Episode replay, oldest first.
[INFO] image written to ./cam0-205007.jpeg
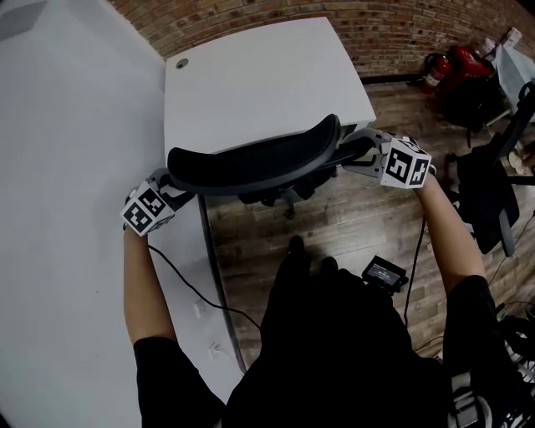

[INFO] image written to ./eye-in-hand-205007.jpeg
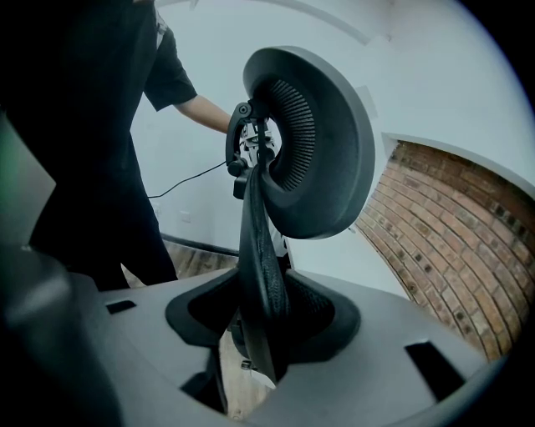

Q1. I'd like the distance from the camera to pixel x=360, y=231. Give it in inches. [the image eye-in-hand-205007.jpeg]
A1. 30.1

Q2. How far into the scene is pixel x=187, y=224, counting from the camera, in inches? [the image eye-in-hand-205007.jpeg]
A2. 39.2

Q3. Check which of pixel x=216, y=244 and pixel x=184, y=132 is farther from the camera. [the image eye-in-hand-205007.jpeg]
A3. pixel x=216, y=244

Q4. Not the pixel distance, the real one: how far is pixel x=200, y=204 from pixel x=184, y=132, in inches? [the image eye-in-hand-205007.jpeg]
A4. 20.7

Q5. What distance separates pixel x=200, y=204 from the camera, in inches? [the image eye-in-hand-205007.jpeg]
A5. 35.8

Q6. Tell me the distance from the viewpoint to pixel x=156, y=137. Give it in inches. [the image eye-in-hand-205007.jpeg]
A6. 25.2

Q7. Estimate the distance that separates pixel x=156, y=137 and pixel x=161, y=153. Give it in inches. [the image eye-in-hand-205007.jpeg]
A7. 4.9

